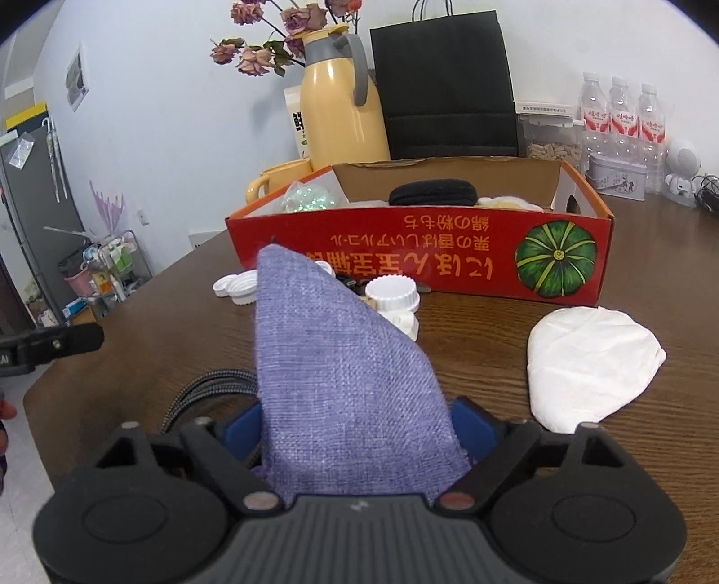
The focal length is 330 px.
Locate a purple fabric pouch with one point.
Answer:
(333, 359)

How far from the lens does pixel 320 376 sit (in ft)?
0.408

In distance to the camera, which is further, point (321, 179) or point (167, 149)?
point (167, 149)

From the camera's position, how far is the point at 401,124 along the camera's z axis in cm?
55.5

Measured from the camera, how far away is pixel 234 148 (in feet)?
2.933

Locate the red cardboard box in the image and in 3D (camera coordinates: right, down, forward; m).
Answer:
[404,252], at (0.033, -0.054, 0.245)

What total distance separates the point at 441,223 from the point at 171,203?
1.365 meters

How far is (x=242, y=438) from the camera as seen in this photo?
9.9 centimetres

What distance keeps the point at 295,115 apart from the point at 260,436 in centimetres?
64.2

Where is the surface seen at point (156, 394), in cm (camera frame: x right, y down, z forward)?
(-15.5, 5.3, 21.6)

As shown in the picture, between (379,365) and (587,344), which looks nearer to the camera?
(379,365)

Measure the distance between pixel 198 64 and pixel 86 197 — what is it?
61.70 inches

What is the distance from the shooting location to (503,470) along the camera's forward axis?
0.065 metres

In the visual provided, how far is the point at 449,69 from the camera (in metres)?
0.447

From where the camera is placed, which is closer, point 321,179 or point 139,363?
point 139,363

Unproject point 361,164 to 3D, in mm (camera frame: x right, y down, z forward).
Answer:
(1, -226, 437)

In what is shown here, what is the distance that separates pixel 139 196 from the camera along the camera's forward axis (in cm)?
126.8

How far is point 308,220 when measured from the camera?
25.9cm

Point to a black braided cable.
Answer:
[202, 391]

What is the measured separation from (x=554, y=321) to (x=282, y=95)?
0.877 metres
